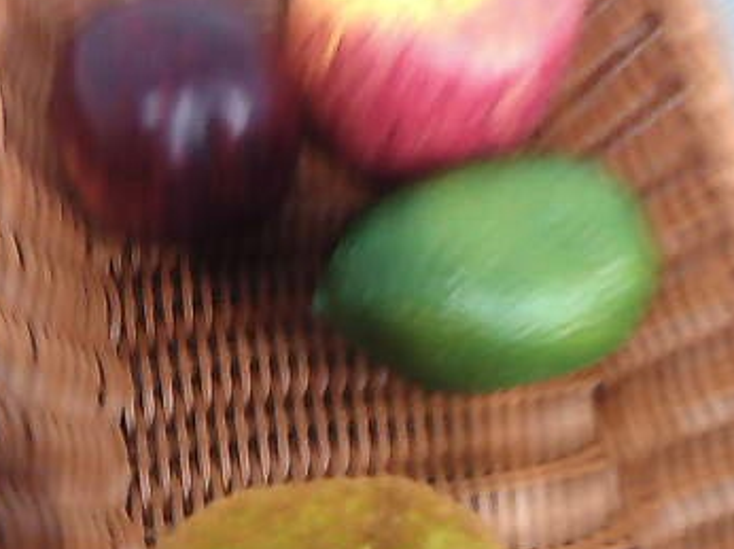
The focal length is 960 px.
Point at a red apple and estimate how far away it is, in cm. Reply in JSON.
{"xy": [440, 26], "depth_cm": 21.5}
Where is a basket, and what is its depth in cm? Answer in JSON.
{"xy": [694, 514], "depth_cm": 23.5}
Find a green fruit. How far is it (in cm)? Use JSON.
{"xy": [493, 274], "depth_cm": 21.7}
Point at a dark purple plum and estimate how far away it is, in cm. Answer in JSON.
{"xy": [175, 111], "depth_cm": 21.2}
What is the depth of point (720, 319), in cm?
23.0
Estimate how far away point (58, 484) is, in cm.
21.5
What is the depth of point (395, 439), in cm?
25.5
